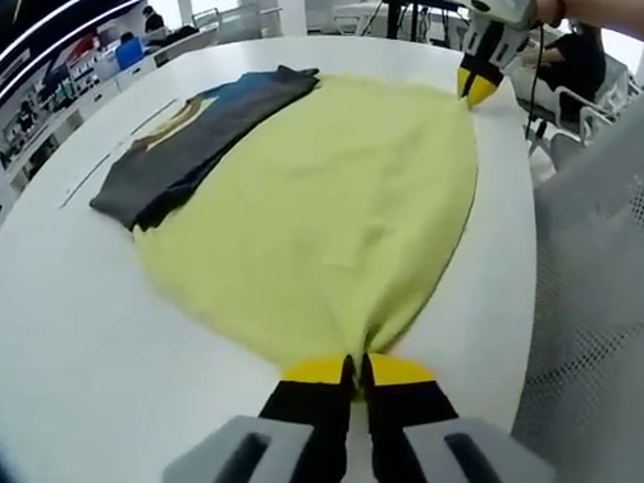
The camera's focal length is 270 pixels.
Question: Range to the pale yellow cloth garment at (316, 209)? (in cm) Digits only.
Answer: 18.5

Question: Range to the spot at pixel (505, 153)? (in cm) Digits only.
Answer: 21.0

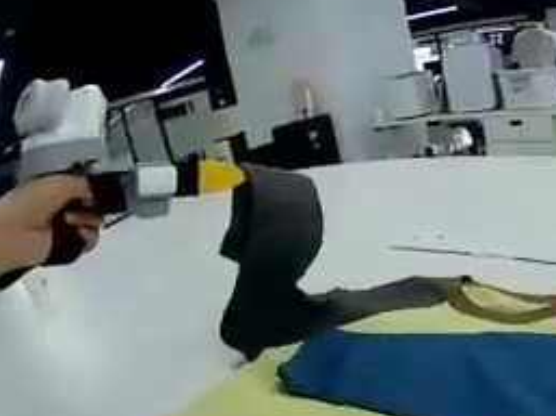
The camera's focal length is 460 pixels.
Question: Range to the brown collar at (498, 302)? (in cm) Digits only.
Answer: 37.9

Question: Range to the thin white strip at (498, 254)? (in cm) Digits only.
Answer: 49.2

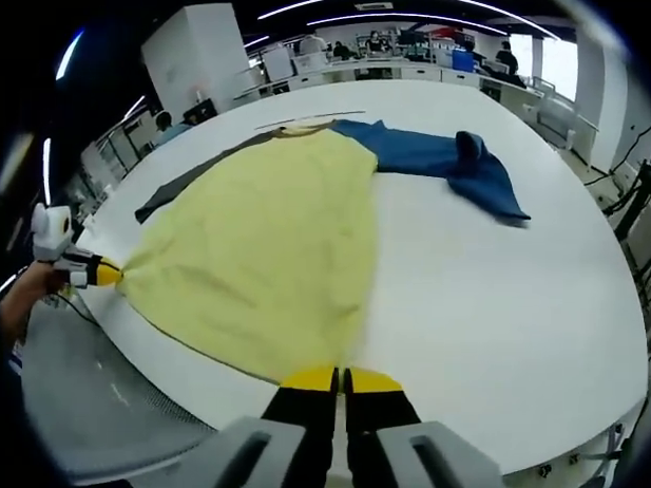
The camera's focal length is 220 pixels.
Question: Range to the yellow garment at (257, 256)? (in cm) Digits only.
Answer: 19.6

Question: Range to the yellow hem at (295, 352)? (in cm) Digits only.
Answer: 13.1

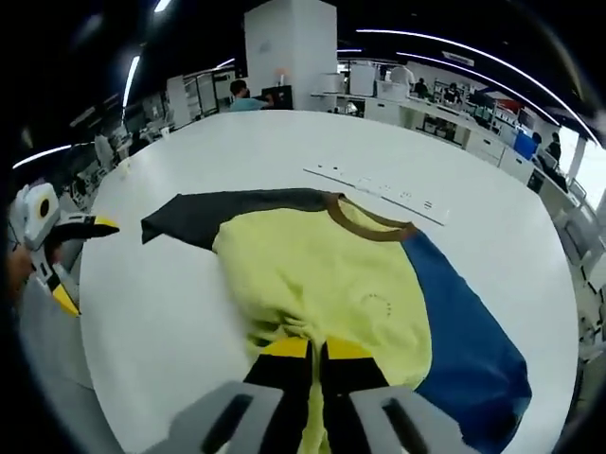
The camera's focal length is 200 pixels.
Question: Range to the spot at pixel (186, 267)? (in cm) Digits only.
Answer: 23.1

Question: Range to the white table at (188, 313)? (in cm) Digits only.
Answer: 18.5

